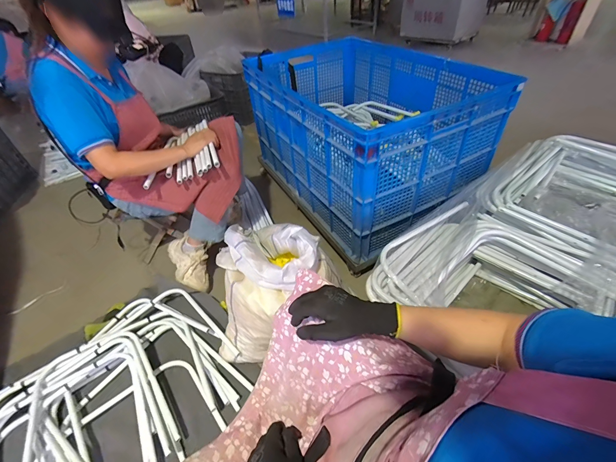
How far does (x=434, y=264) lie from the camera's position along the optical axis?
2.659 ft

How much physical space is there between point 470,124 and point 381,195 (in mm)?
401

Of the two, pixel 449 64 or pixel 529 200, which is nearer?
pixel 529 200

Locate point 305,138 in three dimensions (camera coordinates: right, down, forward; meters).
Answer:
(-0.010, -0.364, 1.136)

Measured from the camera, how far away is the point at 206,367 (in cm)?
96.5

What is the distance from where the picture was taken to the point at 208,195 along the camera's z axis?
1.045m

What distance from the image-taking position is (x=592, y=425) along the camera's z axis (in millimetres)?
179

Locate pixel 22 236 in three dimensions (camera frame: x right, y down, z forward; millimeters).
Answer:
(-1539, 28, 1559)

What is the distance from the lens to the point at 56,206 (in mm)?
1747

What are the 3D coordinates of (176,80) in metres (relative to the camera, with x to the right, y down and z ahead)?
(-0.800, -0.915, 1.760)

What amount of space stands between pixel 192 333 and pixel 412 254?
796mm

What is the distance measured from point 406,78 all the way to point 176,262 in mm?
1441

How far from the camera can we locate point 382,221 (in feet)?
3.558

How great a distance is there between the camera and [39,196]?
1.806 meters

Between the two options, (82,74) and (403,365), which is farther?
(82,74)

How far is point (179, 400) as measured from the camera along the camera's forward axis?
0.917 metres

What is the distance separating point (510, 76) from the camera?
1.018 meters

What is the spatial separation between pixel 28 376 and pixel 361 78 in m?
2.042

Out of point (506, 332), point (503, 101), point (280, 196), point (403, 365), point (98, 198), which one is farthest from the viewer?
point (280, 196)

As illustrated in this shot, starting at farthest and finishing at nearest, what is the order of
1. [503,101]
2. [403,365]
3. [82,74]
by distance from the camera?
[503,101] > [82,74] > [403,365]

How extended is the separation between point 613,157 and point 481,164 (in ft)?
1.334

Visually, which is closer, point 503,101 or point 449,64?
point 503,101

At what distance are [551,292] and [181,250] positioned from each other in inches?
49.82
